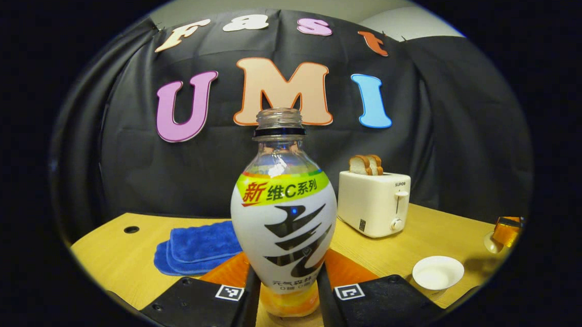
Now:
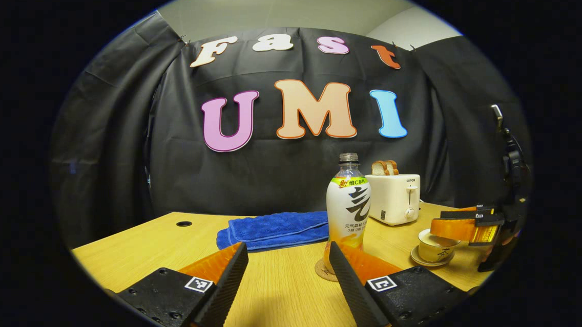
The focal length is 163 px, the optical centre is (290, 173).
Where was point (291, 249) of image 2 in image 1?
hidden
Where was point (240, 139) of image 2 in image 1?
[193, 127]
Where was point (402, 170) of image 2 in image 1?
[385, 167]
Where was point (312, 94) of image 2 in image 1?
[281, 74]
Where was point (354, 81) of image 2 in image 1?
[334, 63]
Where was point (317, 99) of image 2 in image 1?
[287, 80]
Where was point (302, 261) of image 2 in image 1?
hidden
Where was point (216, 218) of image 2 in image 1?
[165, 222]
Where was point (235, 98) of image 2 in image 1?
[191, 80]
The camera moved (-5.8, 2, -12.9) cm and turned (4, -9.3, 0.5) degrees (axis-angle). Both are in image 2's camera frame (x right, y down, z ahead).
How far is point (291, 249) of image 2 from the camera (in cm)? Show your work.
Match in image 1: hidden, so can't triangulate
Estimated depth ≈ 34.7 cm
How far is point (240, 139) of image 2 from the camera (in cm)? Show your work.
Match in image 1: (193, 127)
Lens distortion: too large to triangulate
Estimated depth ≈ 78.7 cm
